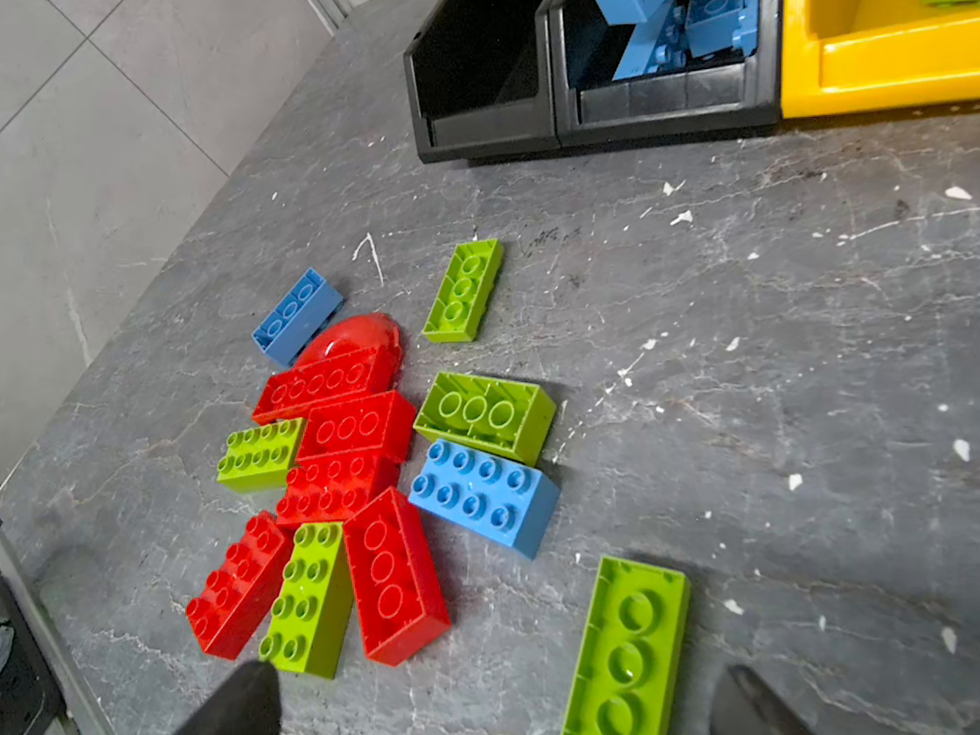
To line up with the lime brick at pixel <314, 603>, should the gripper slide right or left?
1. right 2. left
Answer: 2
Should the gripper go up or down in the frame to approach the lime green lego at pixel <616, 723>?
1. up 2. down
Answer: 2
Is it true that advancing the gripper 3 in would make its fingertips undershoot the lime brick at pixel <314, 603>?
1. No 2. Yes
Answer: 2
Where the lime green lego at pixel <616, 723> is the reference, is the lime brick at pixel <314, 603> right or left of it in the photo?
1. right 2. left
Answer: 2
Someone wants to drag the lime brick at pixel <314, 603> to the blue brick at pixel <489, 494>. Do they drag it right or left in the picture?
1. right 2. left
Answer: 1
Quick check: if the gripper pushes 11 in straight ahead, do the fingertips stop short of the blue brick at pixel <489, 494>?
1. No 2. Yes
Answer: 1
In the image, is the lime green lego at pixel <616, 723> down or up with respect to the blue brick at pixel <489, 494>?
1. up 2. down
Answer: 2
